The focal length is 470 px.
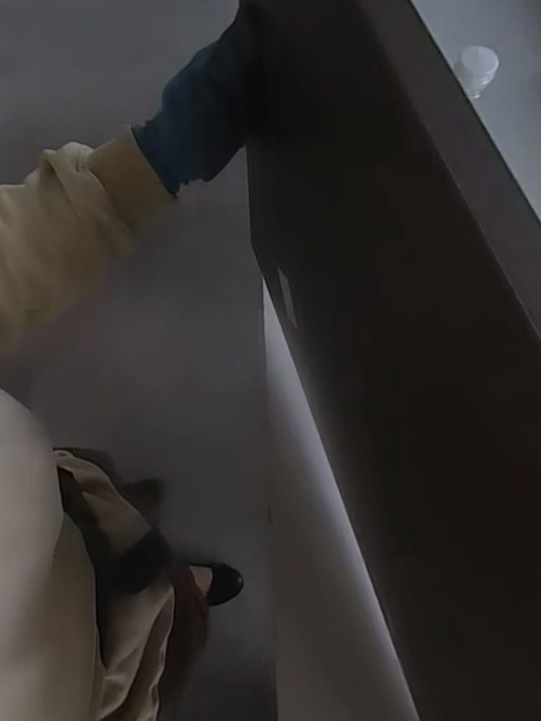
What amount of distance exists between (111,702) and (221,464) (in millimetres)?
923

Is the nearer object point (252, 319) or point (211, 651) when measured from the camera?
point (252, 319)

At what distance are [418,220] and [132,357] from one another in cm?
77.0

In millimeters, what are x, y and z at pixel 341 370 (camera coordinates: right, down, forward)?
(105, 14, 718)

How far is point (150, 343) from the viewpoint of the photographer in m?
1.113

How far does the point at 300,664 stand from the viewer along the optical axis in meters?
0.630

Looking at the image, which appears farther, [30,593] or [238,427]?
[238,427]

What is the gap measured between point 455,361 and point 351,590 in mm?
347

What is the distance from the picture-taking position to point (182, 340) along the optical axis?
1.115 m

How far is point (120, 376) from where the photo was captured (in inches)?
45.12

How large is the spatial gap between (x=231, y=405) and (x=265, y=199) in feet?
2.418

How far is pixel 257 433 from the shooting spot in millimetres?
1215

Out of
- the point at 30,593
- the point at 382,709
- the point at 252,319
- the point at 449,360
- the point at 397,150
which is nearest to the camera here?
the point at 30,593

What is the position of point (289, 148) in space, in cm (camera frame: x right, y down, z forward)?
(1.9, -20.9, 45.7)

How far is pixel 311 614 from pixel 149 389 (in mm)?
678

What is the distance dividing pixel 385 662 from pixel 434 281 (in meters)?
0.486

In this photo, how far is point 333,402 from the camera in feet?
2.419

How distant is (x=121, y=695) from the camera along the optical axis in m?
0.335

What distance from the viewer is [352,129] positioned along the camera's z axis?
1.481 feet

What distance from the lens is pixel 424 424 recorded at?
723 millimetres

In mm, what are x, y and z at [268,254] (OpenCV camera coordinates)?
(-3, -135, 591)

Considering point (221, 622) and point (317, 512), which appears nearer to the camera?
point (317, 512)

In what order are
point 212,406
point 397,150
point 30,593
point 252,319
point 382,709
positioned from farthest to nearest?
point 212,406 → point 252,319 → point 382,709 → point 397,150 → point 30,593
